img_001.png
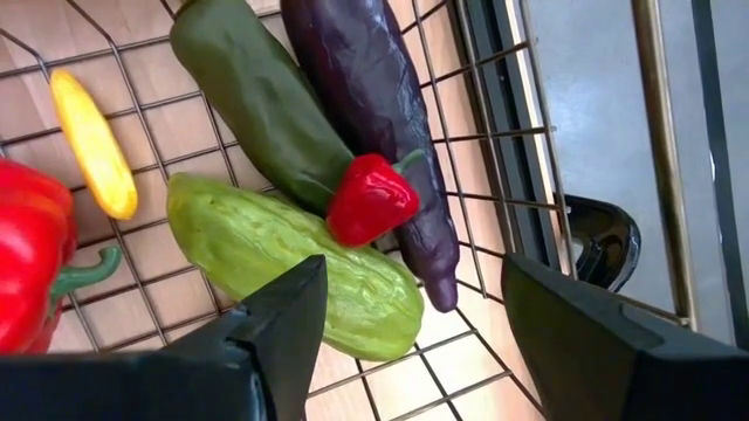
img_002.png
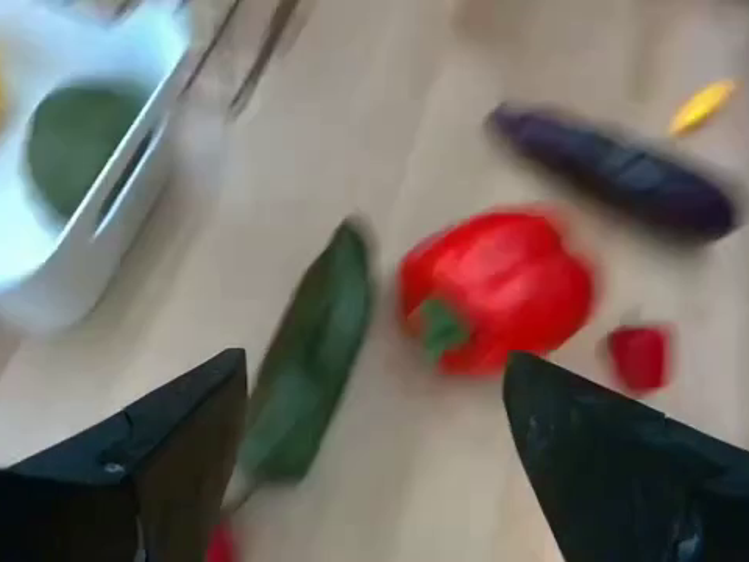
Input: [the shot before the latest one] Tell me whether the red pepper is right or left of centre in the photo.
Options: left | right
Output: left
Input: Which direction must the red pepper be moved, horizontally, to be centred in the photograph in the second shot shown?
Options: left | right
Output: left
